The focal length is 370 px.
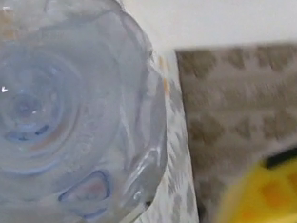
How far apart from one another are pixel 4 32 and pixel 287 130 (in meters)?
0.693

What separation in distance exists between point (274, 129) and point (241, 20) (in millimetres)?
364

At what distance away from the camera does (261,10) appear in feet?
1.343

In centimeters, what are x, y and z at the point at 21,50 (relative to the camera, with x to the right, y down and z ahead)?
(-3.6, -1.8, 10.3)

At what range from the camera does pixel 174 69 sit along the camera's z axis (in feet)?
2.144

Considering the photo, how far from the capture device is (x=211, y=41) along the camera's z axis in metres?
0.468

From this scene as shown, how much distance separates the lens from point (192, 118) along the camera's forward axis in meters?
0.778

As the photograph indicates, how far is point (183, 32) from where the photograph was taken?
462mm

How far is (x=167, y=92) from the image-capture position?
609 millimetres

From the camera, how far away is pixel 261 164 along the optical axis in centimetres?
16.9

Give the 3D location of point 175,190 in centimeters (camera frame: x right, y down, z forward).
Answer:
(4.3, 12.9, 62.1)

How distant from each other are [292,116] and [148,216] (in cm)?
36.3

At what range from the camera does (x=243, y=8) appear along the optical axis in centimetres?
41.3

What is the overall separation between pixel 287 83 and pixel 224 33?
0.299m

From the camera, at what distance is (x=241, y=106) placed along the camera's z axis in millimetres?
739

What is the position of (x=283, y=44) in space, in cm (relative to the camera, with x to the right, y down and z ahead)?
(22.9, -11.6, 68.1)
